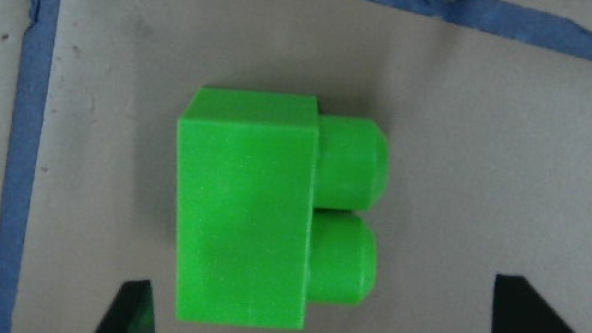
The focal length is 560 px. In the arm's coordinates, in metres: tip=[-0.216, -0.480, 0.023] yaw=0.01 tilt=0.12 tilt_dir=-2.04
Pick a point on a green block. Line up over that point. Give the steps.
Green block: at (264, 161)
Going straight down, the gripper lands at: (319, 286)
Error right in the image ≈ -0.014 m
Error up in the image ≈ 0.040 m
Image right, in the arm's axes = (cos(yaw), sin(yaw)) = (cos(0.01), sin(0.01)) = (1.000, 0.010)
Image up, in the arm's axes = (-sin(yaw), cos(yaw)) = (-0.010, 1.000)
Move = error right * image right + error up * image up = -0.014 * (1.000, 0.010) + 0.040 * (-0.010, 1.000) = (-0.014, 0.040) m
Goal = tip + move = (-0.216, -0.480) + (-0.014, 0.040) = (-0.230, -0.440) m
Length of the move = sqrt((-0.014)^2 + 0.040^2) = 0.042 m
Lined up to begin with (within 0.02 m)? 0.042 >= 0.02, so no
